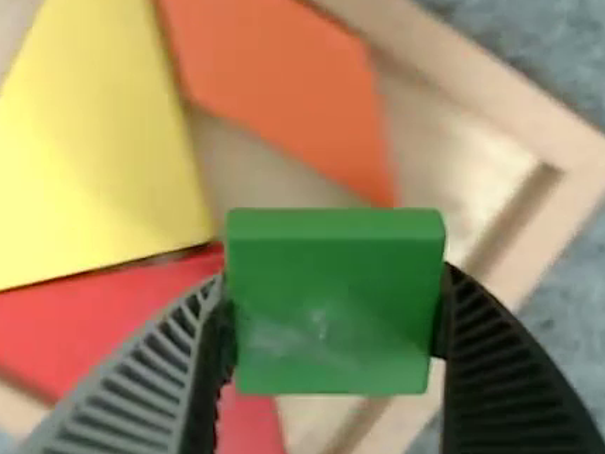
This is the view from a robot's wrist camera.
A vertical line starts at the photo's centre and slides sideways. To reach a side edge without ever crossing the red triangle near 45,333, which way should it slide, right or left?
right

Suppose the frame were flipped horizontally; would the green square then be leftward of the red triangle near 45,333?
yes

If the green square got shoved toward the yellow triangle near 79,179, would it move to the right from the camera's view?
no

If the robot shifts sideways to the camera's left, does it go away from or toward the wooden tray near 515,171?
away from

